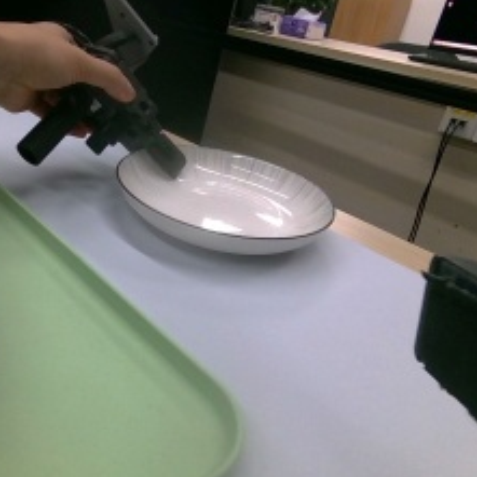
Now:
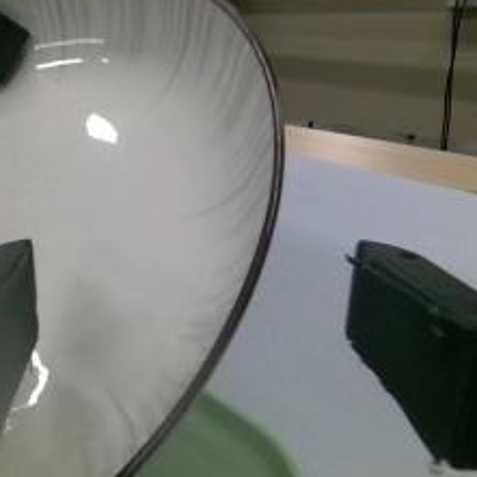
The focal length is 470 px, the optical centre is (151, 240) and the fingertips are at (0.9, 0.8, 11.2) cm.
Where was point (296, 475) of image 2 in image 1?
[240, 425]
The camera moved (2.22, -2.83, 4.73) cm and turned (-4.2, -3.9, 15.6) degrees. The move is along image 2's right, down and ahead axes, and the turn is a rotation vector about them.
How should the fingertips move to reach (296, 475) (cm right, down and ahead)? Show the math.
Match in image 1: (240, 425)
Lens distortion: small
Without the rotation = (240, 425) rotated by (4.2, 3.9, -15.6) degrees = (313, 355)
Shift in y = 355 − 475 = -120 px
Pixels from centre = 355 − 240 = 115 px
Depth = (focal length × move down − pixels from centre × move ahead) ÷ shift = (470 × (-2.83) − 115 × 4.73) ÷ (-120) = (-1330.1 − 543.95) ÷ (-120) = -1874.05 ÷ (-120) = 15.6 cm
Right of the camera = (x − centre x) × depth ÷ focal length = (296 − 151) × 15.6 ÷ 470 = 4.8 cm
Down from the camera = (y − centre y) × depth ÷ focal length = (475 − 240) × 15.6 ÷ 470 = 7.8 cm
Offset = (right, down, depth) − fingertips = (4.8, 7.8, 15.6) − (0.9, 0.8, 11.2) = (3.9, 7.0, 4.4) cm
Between the fingers? no
